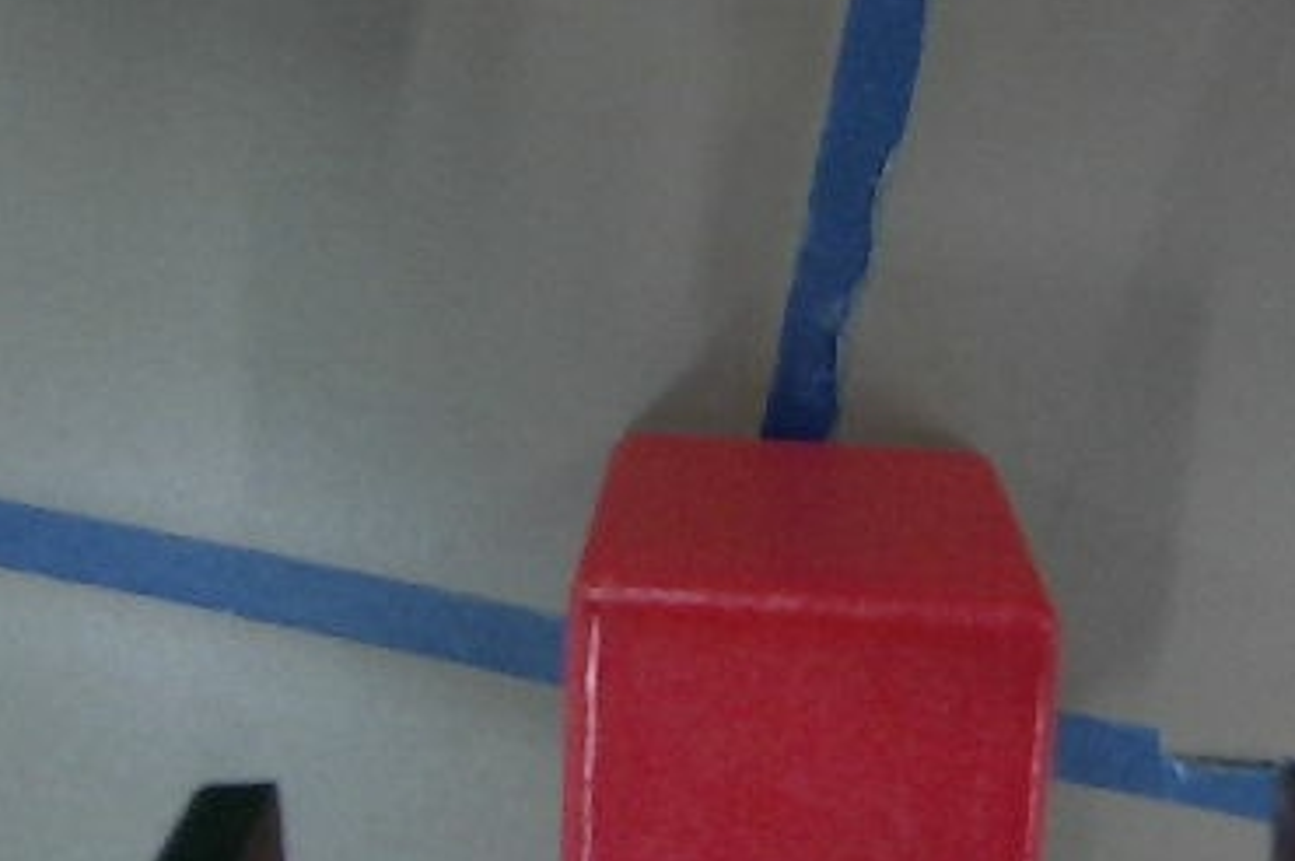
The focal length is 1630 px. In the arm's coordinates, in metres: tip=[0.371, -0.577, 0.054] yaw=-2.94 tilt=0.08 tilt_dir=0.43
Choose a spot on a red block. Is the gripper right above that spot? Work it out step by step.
Red block: at (806, 747)
Where the gripper would land: (768, 777)
Offset right in the picture: about 0.005 m
Offset up in the picture: about 0.003 m
Picture right, in the arm's axes = (cos(yaw), sin(yaw)) = (cos(-2.94), sin(-2.94)) = (-0.980, -0.200)
Picture up, in the arm's axes = (-sin(yaw), cos(yaw)) = (0.200, -0.980)
Move = offset right * picture right + offset up * picture up = 0.005 * (-0.980, -0.200) + 0.003 * (0.200, -0.980) = (-0.004, -0.004) m
Target = tip + move = (0.371, -0.577) + (-0.004, -0.004) = (0.367, -0.581) m
Length of the move = sqrt((-0.004)^2 + (-0.004)^2) = 0.006 m
Lined up (within 0.02 m)? 0.006 < 0.02, so yes
